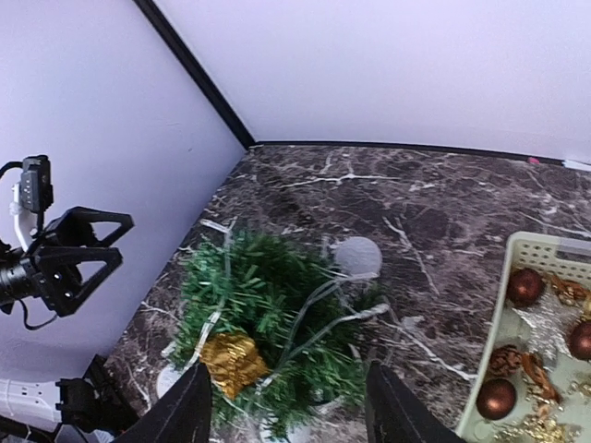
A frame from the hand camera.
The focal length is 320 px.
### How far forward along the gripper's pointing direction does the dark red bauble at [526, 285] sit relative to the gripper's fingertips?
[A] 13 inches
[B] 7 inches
B

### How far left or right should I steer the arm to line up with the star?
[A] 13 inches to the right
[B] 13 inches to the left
A

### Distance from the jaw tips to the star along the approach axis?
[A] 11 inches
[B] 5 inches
B

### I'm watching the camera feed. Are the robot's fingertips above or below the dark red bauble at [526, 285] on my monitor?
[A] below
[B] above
A

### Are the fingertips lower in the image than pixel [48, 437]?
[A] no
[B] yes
A

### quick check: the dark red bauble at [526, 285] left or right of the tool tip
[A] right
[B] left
A

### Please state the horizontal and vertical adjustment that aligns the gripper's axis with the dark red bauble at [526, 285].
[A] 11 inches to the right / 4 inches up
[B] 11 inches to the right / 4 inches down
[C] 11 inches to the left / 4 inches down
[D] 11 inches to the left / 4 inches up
B

